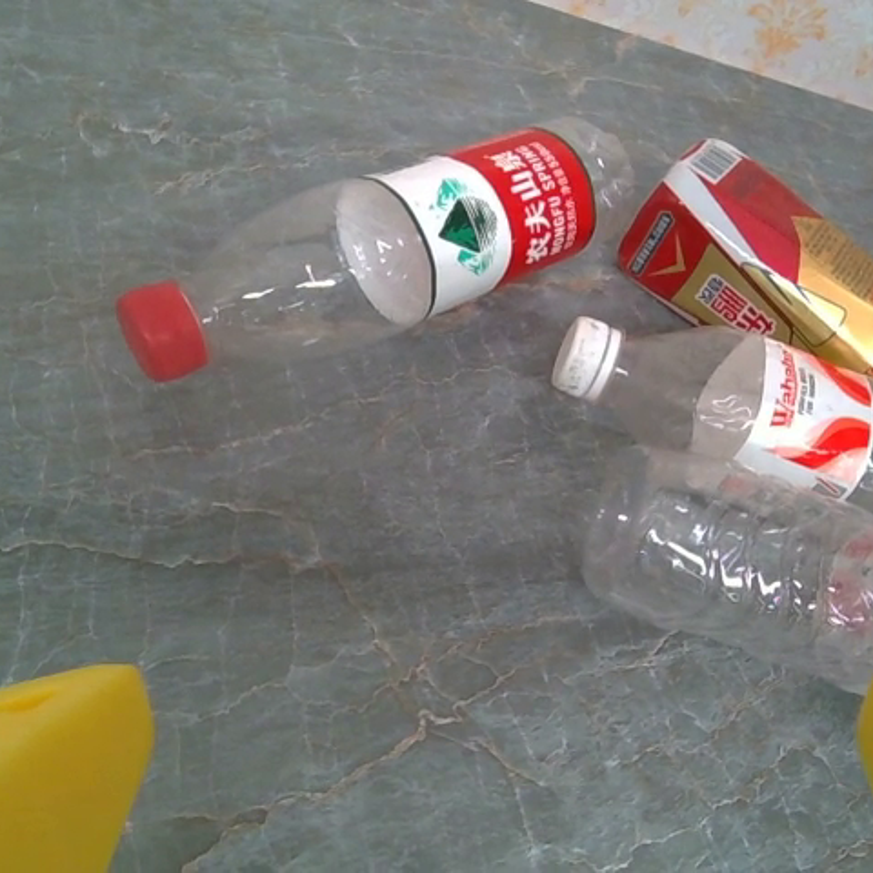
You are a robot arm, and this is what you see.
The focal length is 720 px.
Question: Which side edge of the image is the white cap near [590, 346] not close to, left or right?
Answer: left

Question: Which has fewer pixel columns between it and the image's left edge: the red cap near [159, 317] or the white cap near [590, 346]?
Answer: the red cap

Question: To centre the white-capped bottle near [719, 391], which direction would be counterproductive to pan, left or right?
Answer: left

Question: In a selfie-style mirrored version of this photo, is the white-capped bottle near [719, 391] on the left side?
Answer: yes

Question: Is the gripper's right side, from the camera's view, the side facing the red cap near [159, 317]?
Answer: no

